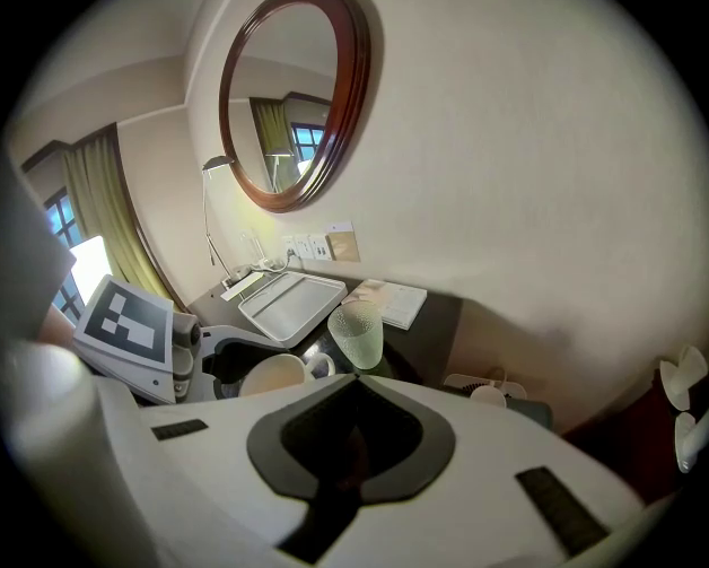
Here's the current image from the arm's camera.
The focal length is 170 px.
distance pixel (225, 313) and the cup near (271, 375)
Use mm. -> about 533 mm
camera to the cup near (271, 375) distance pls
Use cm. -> about 16.8 cm
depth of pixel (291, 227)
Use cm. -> about 61.2 cm
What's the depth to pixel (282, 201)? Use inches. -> about 20.6 in
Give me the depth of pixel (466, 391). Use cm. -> about 33.7 cm
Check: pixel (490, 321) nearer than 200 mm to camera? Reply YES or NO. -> NO
